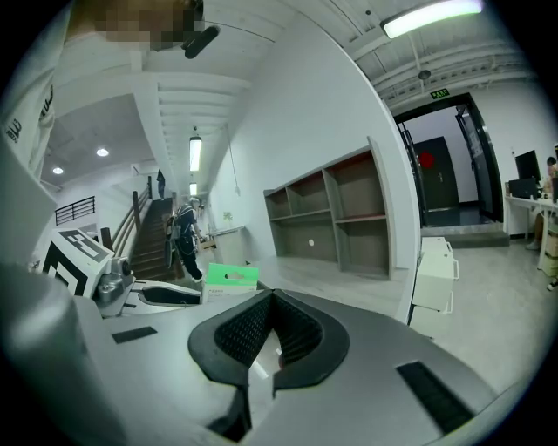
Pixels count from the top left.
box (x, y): x=229, y=281
